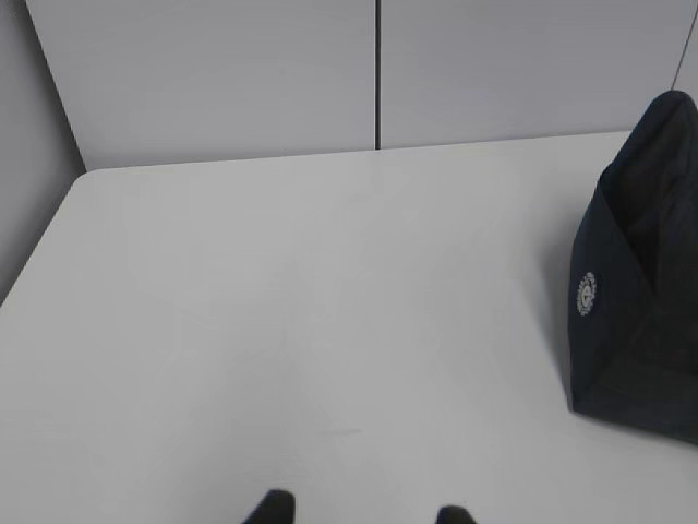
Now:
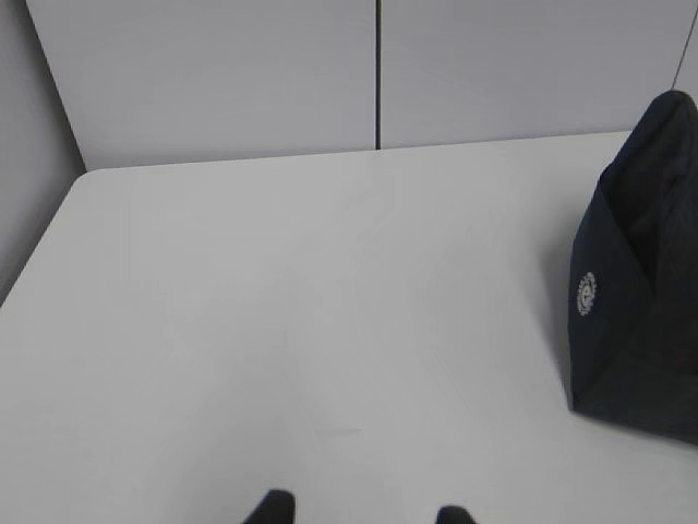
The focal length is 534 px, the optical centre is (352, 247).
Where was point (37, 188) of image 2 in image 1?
[37, 188]
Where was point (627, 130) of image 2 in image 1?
[627, 130]
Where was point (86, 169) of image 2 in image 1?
[86, 169]
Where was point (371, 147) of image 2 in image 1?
[371, 147]
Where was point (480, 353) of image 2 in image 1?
[480, 353]
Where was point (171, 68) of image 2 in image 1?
[171, 68]
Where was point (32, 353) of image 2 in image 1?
[31, 353]
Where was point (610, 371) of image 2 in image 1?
[609, 372]
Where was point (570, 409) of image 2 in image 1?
[570, 410]
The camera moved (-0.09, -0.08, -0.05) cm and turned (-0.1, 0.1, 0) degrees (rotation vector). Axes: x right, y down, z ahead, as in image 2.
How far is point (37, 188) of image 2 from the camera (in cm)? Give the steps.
In image 1: (37, 188)
Lens distortion: small
Without the rotation = (37, 188) rotated by (0.1, -0.1, 0) degrees = (36, 187)
Disparity in x = 36 - 37 = -1 px, too small to triangulate
Depth by eye: about 61.9 cm
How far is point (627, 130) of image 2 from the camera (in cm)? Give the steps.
In image 1: (627, 130)
Lens distortion: small
Without the rotation = (627, 130) rotated by (0.1, -0.1, 0) degrees = (626, 129)
Disparity in x = 626 - 627 = -1 px, too small to triangulate
Depth by eye: about 71.8 cm
